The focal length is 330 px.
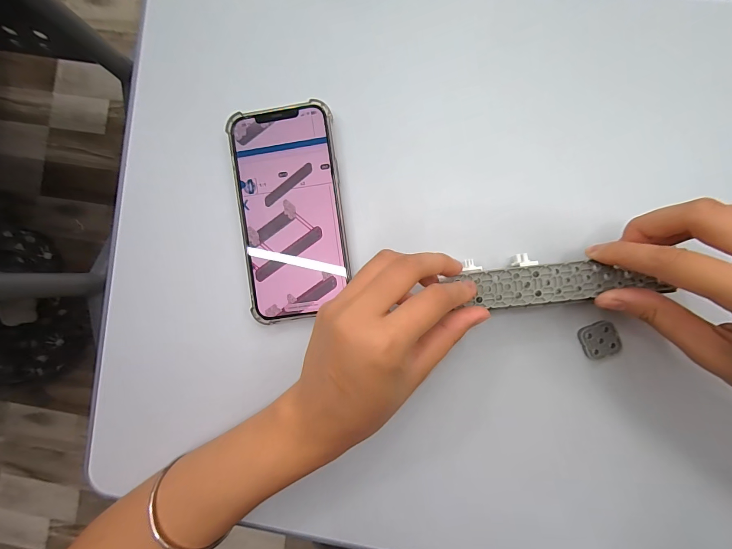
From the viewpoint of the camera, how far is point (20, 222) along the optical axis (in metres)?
0.851

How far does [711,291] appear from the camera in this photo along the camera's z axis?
16.2 centimetres

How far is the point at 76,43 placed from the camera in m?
0.634

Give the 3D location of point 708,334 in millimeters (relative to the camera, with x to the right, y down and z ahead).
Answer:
(184, 32, 178)

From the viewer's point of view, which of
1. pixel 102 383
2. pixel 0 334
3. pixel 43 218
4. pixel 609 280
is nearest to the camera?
pixel 609 280

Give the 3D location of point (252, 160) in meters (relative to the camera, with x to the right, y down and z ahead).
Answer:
(-0.088, -0.088, 0.256)

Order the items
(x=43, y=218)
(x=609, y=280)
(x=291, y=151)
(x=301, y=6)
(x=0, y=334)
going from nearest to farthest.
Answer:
(x=609, y=280), (x=291, y=151), (x=301, y=6), (x=0, y=334), (x=43, y=218)

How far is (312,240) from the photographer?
256mm

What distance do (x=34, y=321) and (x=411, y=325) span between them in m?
1.056

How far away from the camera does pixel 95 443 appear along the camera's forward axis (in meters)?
0.281

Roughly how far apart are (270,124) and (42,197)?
1028mm

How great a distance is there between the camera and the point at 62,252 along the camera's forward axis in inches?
35.81

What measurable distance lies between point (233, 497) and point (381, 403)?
0.115 metres

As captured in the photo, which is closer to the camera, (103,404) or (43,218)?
(103,404)

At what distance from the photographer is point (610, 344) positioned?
0.799 ft

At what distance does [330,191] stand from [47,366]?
42.37 inches

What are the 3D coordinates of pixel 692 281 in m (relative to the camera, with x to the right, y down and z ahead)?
(0.165, 0.004, 0.167)

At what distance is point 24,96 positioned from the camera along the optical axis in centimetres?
92.8

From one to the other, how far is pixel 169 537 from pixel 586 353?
313 millimetres

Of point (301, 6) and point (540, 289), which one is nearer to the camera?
point (540, 289)

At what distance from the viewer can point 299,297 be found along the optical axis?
0.841 ft

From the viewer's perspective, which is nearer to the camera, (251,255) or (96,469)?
(251,255)

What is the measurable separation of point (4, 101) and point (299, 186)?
3.990ft
